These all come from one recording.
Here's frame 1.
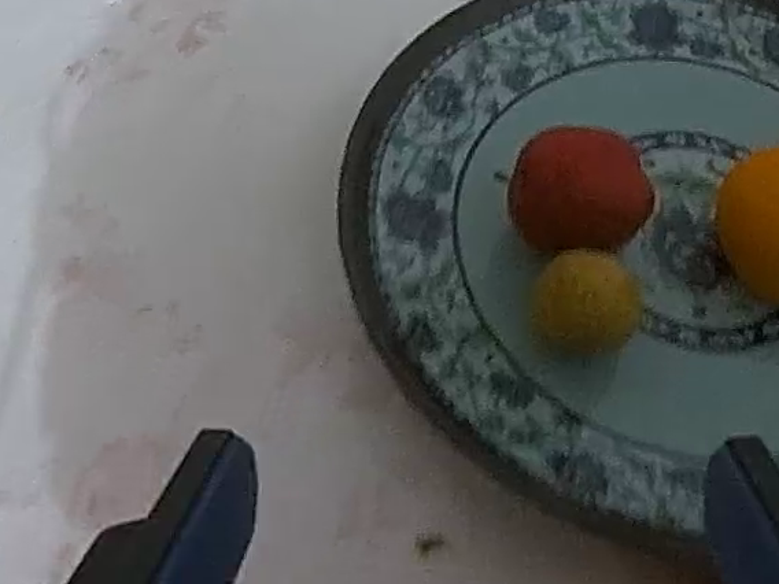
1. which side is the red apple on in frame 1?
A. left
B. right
B
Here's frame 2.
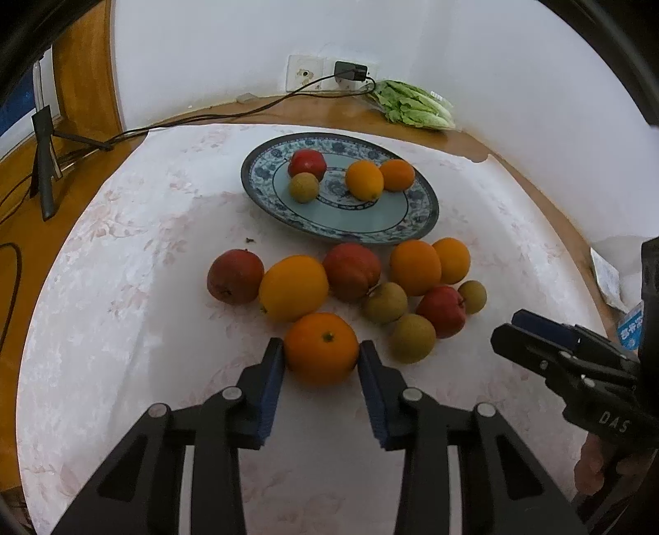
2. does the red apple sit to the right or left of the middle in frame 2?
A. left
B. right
B
